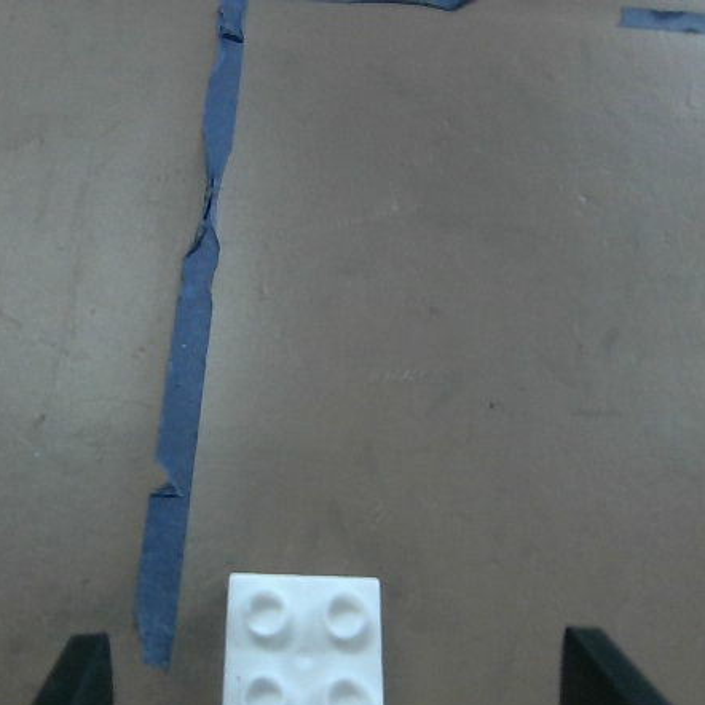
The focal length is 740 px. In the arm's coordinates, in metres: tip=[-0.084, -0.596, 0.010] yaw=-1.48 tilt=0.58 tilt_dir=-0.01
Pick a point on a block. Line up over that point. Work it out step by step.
Block: pixel (303, 678)
Where the gripper would land: (332, 649)
Error right in the picture ≈ -0.008 m
Error up in the picture ≈ -0.007 m
Picture right, in the arm's axes = (cos(yaw), sin(yaw)) = (cos(-1.48), sin(-1.48)) = (0.091, -0.996)
Picture up, in the arm's axes = (-sin(yaw), cos(yaw)) = (0.996, 0.091)
Move = error right * picture right + error up * picture up = -0.008 * (0.091, -0.996) + (-0.007) * (0.996, 0.091) = (-0.008, 0.007) m
Target = tip + move = (-0.084, -0.596) + (-0.008, 0.007) = (-0.092, -0.589) m
Distance to move = sqrt((-0.008)^2 + 0.007^2) = 0.011 m
Lined up to begin with (within 0.02 m)? 0.011 < 0.02, so yes
